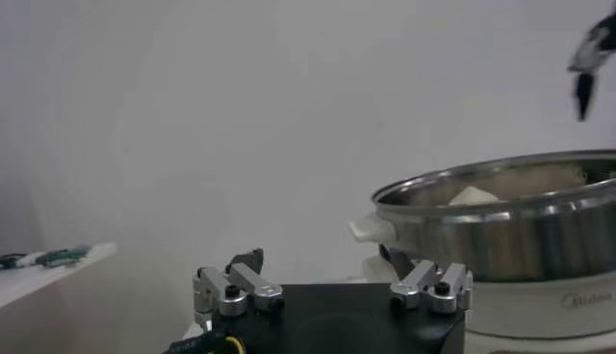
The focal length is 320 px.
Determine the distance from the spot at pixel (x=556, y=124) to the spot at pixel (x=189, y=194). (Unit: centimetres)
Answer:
Approximately 83.1 centimetres.
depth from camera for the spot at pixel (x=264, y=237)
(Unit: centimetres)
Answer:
Its depth is about 71.2 centimetres.
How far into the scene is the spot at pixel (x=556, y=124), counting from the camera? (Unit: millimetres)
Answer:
That's 694 millimetres.
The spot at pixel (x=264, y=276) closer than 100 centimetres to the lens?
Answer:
yes
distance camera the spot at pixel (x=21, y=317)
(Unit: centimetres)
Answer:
The camera is 72.0 centimetres from the spot at pixel (x=21, y=317).
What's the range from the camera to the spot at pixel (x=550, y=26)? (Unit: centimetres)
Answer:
67.5 centimetres from the camera.
